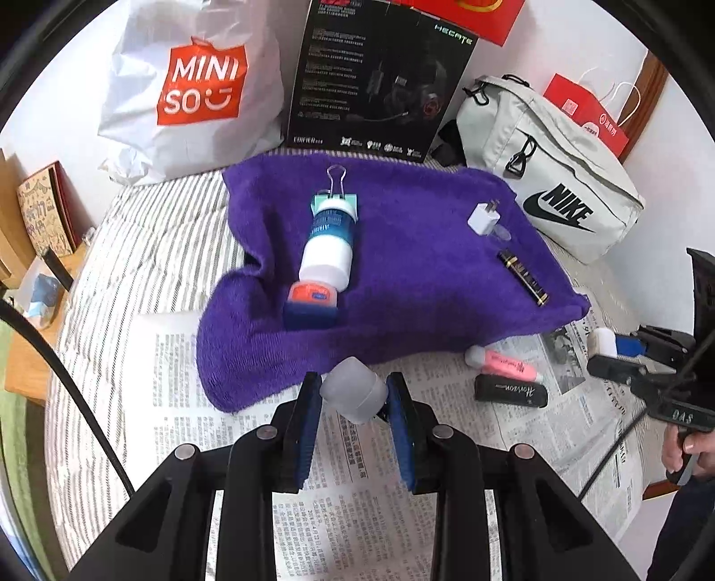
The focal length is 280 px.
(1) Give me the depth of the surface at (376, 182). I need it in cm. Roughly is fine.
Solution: Approx. 29 centimetres
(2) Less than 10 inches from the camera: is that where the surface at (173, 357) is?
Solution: Yep
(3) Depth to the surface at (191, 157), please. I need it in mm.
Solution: Approx. 230 millimetres
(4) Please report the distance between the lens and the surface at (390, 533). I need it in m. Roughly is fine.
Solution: Approx. 0.13 metres
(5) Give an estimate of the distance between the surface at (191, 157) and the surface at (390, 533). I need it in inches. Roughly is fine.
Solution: Approx. 15 inches
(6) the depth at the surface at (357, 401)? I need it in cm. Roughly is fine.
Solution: Approx. 11 centimetres
